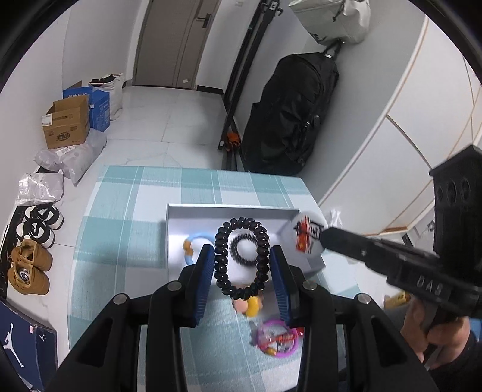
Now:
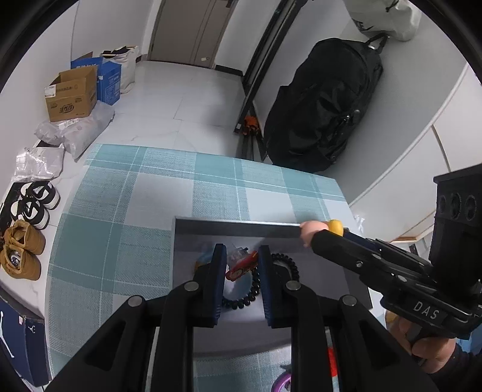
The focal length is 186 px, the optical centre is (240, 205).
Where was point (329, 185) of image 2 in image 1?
[294, 183]
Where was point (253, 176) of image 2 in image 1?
[226, 182]
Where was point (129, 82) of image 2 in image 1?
[118, 109]
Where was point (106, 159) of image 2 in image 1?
[114, 177]
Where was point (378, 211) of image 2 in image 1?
[353, 203]
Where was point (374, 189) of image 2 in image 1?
[342, 182]
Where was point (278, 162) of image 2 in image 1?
[255, 170]
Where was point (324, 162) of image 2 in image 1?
[296, 166]
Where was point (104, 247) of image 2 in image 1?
[118, 236]
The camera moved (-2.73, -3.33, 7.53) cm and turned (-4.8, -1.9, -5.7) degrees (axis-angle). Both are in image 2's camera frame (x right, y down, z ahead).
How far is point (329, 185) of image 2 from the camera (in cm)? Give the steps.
In image 1: (294, 183)
Lens distortion: too large to triangulate
Depth ≈ 33.2 cm
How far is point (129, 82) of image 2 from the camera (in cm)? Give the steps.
In image 1: (118, 109)
Lens distortion: too large to triangulate
Depth ≈ 101.2 cm
